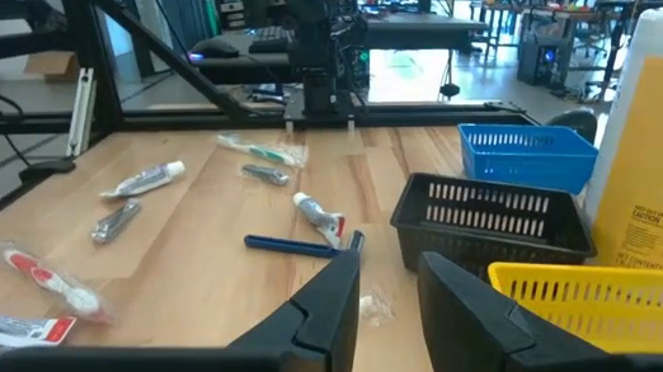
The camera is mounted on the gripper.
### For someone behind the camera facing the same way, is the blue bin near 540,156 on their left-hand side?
no

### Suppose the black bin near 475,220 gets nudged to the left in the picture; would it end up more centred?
yes

